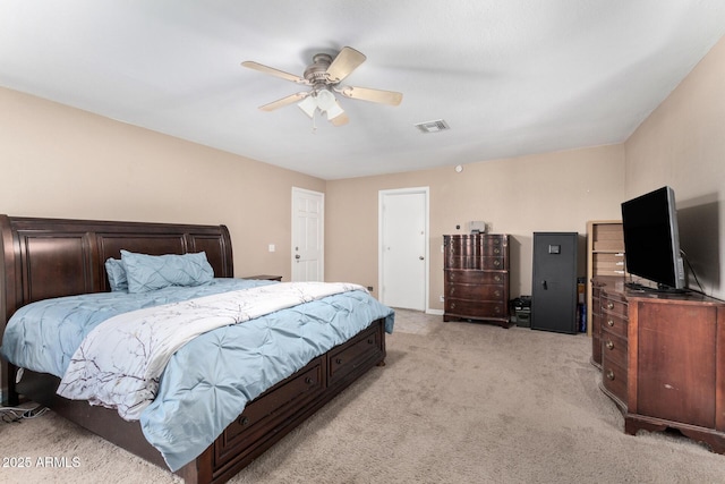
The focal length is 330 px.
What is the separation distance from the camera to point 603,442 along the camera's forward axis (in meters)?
1.96

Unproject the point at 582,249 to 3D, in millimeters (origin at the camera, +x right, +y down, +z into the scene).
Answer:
(2972, 107, 4391)

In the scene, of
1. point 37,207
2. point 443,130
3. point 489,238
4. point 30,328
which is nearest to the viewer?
point 30,328

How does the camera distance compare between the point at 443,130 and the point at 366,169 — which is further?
the point at 366,169

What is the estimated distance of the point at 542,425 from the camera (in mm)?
2148

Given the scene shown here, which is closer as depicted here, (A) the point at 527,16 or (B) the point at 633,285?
(A) the point at 527,16

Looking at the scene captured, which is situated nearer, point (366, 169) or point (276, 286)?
point (276, 286)

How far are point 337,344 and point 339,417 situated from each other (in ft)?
1.59

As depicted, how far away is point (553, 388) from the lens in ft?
8.77

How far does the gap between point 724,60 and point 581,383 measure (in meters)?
2.44

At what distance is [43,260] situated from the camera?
8.43ft

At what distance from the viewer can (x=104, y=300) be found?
2.36m

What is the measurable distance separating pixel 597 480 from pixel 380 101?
2520 mm

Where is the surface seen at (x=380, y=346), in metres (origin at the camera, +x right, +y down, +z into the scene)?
(0.17, 1.01, 3.16)

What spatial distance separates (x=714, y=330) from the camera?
188cm

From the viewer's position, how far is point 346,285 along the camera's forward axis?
10.1 feet

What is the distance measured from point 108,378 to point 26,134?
7.89 feet

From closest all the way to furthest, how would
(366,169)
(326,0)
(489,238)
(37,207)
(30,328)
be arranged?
(326,0)
(30,328)
(37,207)
(489,238)
(366,169)

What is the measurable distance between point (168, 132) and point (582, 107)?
4204 mm

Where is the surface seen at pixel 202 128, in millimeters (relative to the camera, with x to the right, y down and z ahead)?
(-1724, -1218, 3500)

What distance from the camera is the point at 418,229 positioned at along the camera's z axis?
559cm

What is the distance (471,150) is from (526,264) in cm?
186

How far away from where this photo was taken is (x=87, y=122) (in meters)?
3.02
